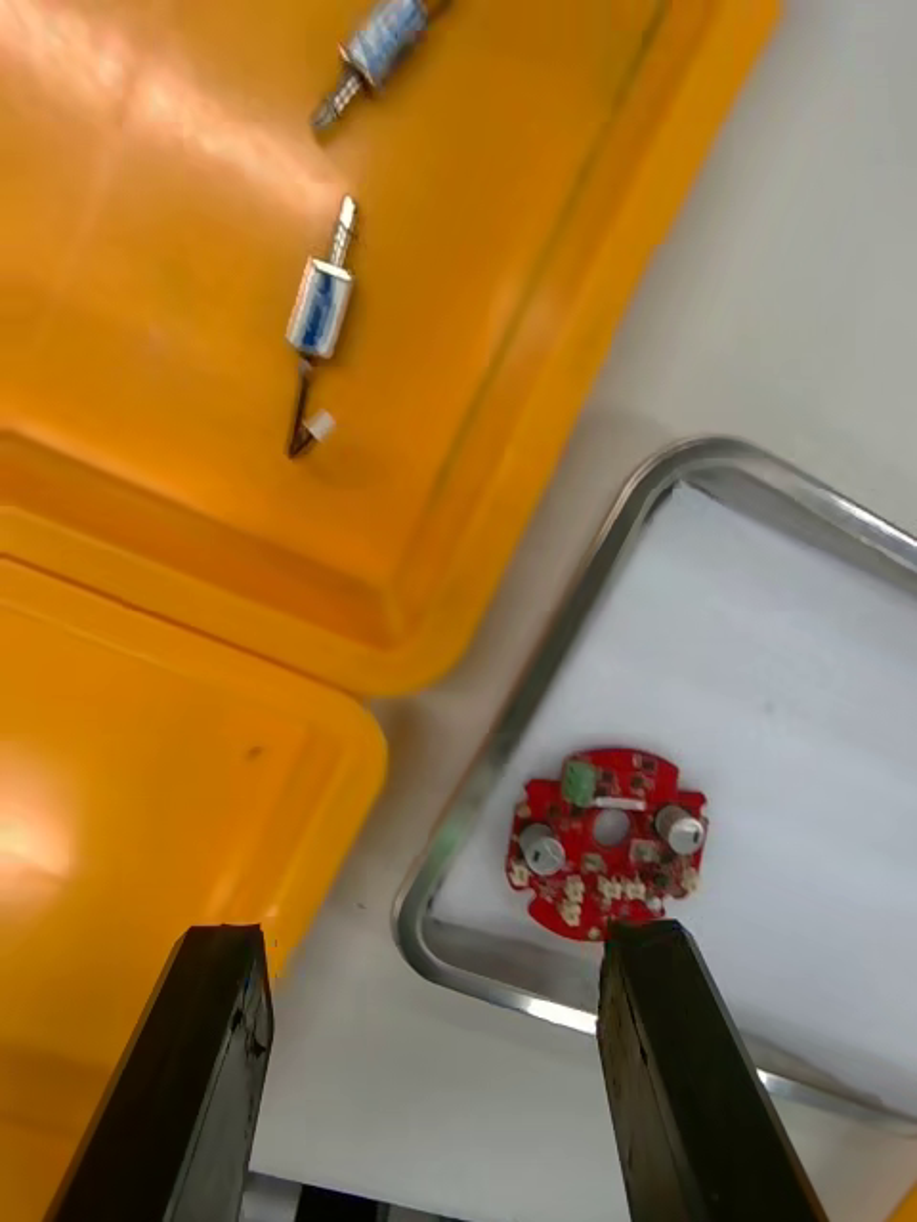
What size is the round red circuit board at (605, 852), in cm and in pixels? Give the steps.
Physical span ≈ 9.1 cm
Edge pixels: (592, 944), (620, 750)
Apparent span = sqrt((620 - 592)^2 + (944 - 750)^2) = 196 px
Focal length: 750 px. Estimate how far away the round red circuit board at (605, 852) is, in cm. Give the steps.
Distance from the camera = focal length * physical span / apparent span = 750 * 9.1 / 196 = 34.8 cm
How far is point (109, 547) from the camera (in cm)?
22.5
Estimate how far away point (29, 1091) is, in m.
0.350
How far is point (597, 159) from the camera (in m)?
0.270
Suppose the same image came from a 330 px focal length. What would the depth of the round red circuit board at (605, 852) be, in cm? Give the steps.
Distance from the camera = focal length * physical span / apparent span = 330 * 9.1 / 196 = 15.3 cm
